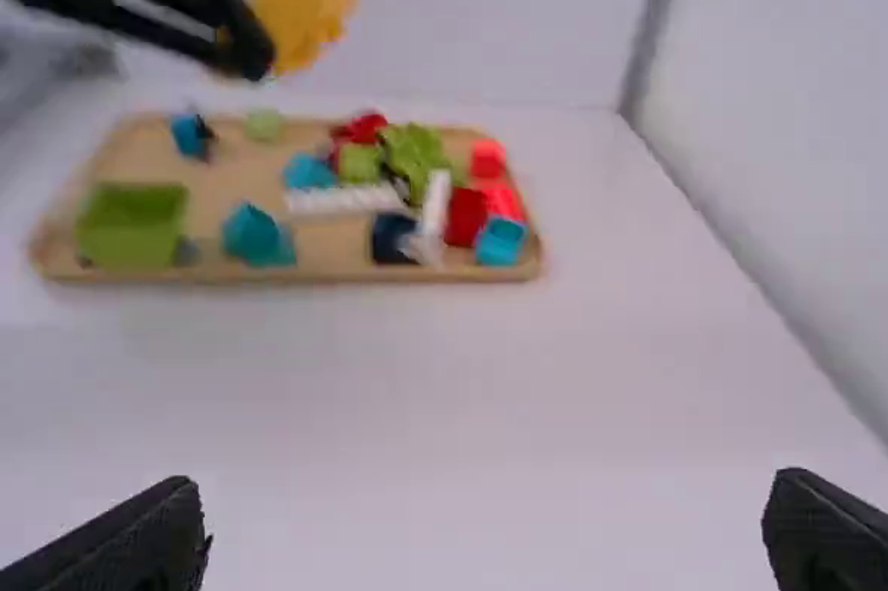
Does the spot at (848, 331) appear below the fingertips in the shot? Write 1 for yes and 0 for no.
0
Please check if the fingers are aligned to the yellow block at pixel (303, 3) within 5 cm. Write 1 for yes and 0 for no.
0
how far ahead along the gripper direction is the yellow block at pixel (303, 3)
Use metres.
0.153 m
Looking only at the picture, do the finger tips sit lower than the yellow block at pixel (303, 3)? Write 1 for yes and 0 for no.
1
